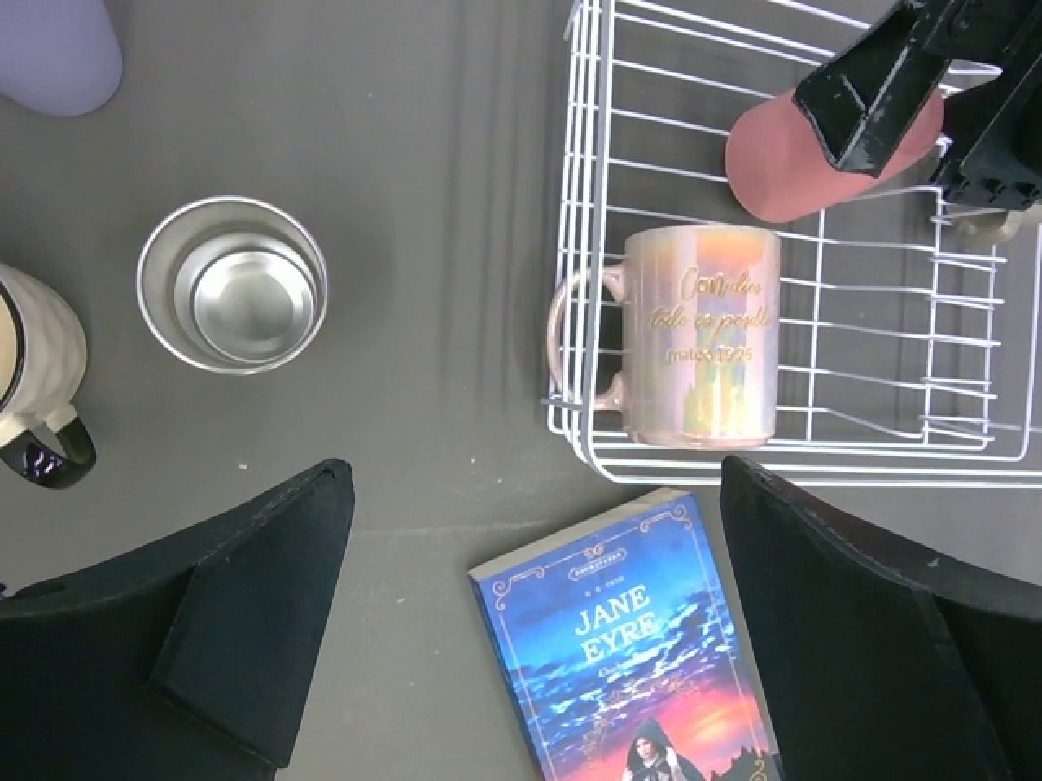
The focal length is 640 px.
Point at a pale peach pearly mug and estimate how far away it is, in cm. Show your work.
Pixel: (696, 285)
Edges: (683, 446), (694, 225)
Span in the image = √((694 − 683)² + (446 − 225)²) = 221 px
True span ≈ 11.3 cm
Distance = focal length × true span ÷ span in the image = 640 × 11.3 ÷ 221 = 32.7 cm
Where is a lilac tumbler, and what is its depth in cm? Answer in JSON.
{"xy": [59, 47], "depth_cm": 26.1}
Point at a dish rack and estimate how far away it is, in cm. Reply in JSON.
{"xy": [909, 332], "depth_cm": 49.6}
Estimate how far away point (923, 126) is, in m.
0.327
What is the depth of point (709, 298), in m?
0.323
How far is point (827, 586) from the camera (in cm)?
9.3
